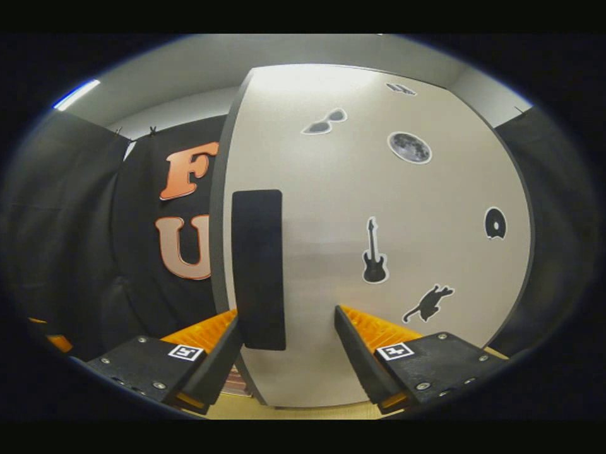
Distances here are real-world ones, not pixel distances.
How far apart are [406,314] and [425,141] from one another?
193 millimetres

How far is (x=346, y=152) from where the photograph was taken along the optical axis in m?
0.161

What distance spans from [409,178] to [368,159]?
0.042 m

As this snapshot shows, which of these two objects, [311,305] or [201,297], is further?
[201,297]

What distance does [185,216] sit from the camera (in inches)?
26.33

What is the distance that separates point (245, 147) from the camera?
16.2 cm

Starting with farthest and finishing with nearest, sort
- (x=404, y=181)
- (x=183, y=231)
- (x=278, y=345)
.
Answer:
(x=183, y=231)
(x=404, y=181)
(x=278, y=345)

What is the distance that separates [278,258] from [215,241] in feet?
0.233

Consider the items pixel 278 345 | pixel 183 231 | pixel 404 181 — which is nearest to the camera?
pixel 278 345

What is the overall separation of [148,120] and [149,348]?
1.142 m

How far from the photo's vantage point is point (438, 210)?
0.512 ft

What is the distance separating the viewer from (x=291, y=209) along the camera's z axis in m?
0.157

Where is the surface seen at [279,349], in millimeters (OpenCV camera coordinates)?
(-16, 100, 119)

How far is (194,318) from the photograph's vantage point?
0.690 meters

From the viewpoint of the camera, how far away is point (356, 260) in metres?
0.154

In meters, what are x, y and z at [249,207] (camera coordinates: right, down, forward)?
(-0.033, -0.014, 0.122)

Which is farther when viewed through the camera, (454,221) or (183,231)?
(183,231)

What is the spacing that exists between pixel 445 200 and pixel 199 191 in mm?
757

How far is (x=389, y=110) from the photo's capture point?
0.167m

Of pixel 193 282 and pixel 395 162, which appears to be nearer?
pixel 395 162

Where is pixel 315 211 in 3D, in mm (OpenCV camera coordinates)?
(10, -14, 157)

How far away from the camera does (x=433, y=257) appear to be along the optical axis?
15.3cm

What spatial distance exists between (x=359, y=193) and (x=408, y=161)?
6.5 cm
